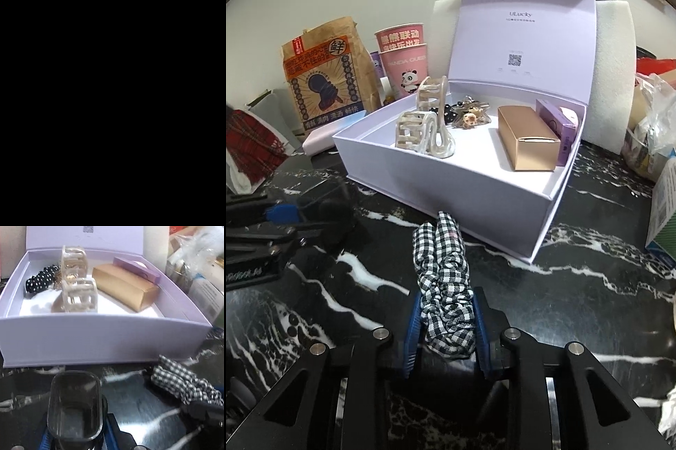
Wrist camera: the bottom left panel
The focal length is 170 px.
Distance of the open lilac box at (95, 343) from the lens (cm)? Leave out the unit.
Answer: 15.5
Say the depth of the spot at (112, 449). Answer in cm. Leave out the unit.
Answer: 8.0
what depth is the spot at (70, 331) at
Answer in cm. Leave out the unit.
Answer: 13.9
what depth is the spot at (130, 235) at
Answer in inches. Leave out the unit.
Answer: 12.1
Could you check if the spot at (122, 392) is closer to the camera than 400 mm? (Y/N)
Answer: Y
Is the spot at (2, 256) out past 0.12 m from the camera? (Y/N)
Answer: Y
